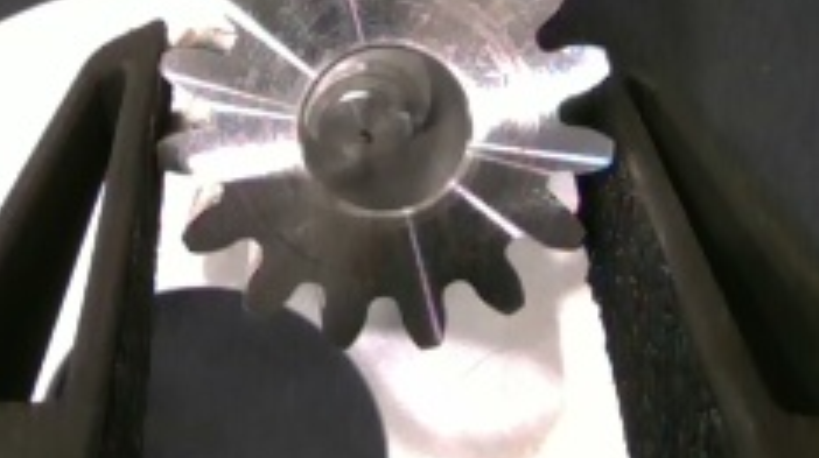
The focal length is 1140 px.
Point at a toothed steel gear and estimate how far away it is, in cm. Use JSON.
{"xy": [383, 148], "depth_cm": 10.5}
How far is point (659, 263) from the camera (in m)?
0.093
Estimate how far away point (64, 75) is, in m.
0.161
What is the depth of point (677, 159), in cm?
10.2
